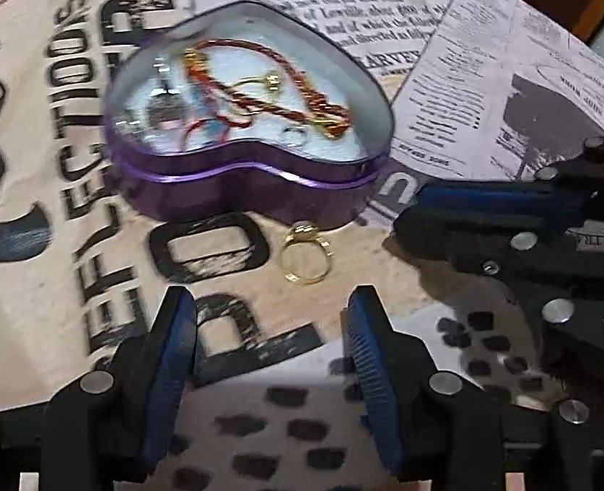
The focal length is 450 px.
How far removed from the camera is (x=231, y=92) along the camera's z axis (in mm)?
155

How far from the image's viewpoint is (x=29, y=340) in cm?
12.4

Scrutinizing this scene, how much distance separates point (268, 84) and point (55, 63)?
3.92 inches

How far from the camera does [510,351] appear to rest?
0.140 metres

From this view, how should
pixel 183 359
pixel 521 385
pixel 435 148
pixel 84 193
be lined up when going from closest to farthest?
1. pixel 183 359
2. pixel 521 385
3. pixel 84 193
4. pixel 435 148

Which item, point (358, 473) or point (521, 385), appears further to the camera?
point (521, 385)

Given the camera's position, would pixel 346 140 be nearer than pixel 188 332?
No

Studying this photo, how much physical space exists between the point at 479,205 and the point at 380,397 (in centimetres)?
7.9

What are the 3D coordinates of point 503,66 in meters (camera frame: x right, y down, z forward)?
(0.121, -0.101, 0.227)

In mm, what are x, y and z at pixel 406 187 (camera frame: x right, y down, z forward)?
(42, -23, 175)

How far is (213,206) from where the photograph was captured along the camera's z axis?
0.485 ft

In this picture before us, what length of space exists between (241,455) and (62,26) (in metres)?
0.203

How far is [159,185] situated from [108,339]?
0.050m

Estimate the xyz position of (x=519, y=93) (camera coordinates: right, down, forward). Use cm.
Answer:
(12.2, -8.0, 21.5)

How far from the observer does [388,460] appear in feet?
0.240

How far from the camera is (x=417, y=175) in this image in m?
0.178

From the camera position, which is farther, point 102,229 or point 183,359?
point 102,229

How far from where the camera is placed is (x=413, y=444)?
0.069 meters

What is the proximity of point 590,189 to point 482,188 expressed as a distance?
0.038 m

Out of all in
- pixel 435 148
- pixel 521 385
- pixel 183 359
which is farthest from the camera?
pixel 435 148

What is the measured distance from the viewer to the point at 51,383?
4.65 inches

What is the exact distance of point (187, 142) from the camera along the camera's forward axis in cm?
13.2
